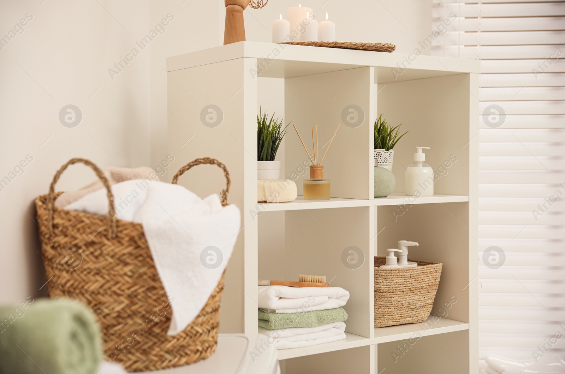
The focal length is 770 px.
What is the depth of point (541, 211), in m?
2.766
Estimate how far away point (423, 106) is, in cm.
251.6
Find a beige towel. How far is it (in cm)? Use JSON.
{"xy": [111, 177], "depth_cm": 170.9}
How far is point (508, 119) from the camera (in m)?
2.774
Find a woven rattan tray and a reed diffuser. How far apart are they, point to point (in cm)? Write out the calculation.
Woven rattan tray: at (347, 46), depth ≈ 208.9 cm
Reed diffuser: at (316, 170), depth ≈ 216.5 cm
Gap in the image plane ≈ 34.3 cm
Depth gap = 216.5 - 208.9 = 7.6 cm
Total distance = √(gap in the image plane² + depth gap²) = √(34.3² + 7.6²) = 35.1 cm
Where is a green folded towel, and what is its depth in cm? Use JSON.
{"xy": [301, 319], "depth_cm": 209.7}
